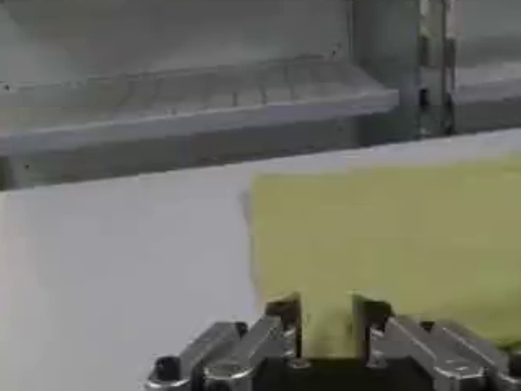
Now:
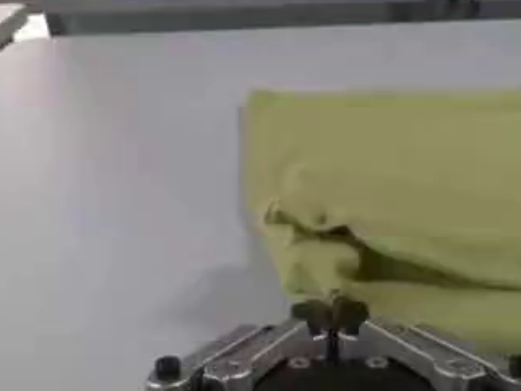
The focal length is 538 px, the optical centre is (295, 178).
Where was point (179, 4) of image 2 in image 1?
[130, 135]
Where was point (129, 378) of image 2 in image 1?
out of view
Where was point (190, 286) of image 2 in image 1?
out of view
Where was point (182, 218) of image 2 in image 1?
out of view
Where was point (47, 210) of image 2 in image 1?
out of view
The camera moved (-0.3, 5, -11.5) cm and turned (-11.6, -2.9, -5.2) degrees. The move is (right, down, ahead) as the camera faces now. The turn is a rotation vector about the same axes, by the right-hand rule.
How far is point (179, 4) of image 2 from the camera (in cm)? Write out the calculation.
In image 1: (130, 135)
Lens distortion: small
With the camera's turn undone = (130, 135) rotated by (11.6, 2.9, 5.2) degrees = (163, 9)
Disparity in x = 163 - 179 = -16 px
Pixels from centre = 163 - 295 = -132 px
Depth = (focal length · move right - pixels from centre · move ahead) / disparity = (538 · (-0.3) - (-132) · (-11.5)) / (-16) = (-161.4 - 1518) / (-16) = -1679.4 / (-16) = 105.0 cm
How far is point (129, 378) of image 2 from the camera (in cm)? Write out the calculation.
In image 1: out of view, so can't triangulate
Estimated depth ≈ 22.6 cm
